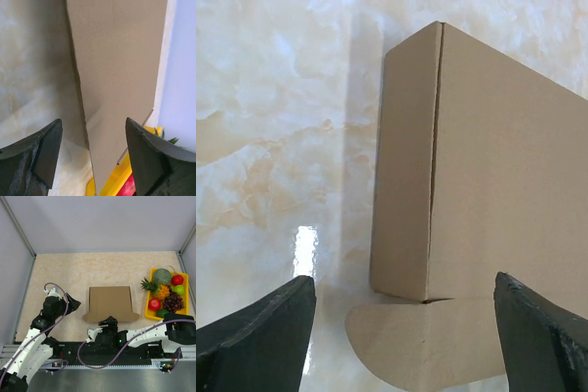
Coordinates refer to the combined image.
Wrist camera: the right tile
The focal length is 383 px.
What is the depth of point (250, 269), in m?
0.24
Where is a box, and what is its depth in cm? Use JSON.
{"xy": [513, 176], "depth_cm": 29.0}
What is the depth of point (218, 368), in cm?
7.3
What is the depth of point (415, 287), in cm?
24.8
